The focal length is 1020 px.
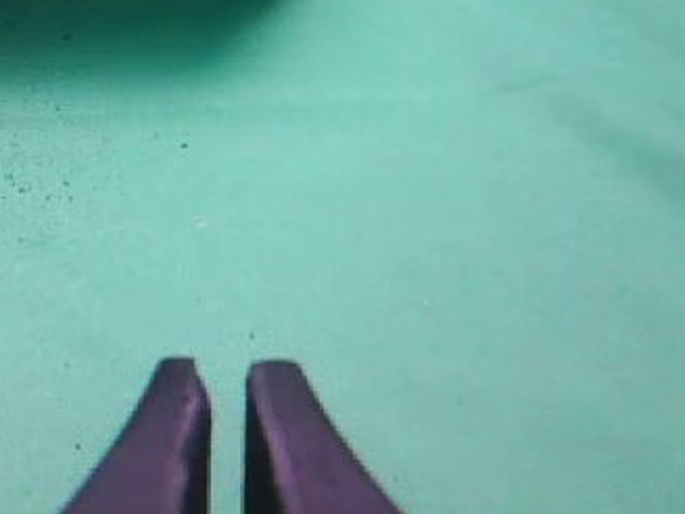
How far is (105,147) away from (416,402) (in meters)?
0.14

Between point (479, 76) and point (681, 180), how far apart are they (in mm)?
75

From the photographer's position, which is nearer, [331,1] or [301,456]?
[301,456]

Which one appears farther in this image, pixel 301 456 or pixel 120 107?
pixel 120 107

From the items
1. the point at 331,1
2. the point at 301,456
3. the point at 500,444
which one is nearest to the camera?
the point at 301,456

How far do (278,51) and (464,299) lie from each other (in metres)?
0.13

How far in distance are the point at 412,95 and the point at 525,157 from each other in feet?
0.15

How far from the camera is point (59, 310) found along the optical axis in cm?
30.4

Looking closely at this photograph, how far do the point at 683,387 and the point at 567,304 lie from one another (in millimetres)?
37

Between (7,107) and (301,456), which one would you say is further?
(7,107)

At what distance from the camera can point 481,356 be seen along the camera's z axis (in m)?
0.29

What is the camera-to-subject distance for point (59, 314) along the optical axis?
30.3cm

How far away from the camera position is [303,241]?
12.58 inches

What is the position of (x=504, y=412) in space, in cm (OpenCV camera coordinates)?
(4.2, 4.0, 28.3)

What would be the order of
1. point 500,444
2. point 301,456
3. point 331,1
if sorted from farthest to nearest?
point 331,1 → point 500,444 → point 301,456

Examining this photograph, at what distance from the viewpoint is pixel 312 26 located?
383 millimetres

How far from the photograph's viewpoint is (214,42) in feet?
1.24

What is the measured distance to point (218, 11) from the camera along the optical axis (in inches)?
15.32

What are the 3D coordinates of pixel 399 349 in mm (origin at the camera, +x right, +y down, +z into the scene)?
(16, 25, 295)

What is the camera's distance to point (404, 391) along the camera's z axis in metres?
0.29

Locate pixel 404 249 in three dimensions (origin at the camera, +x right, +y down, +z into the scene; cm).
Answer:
(1.9, -0.2, 31.8)

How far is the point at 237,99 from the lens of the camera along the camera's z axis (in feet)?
1.18

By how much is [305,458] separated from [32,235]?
24.8 centimetres
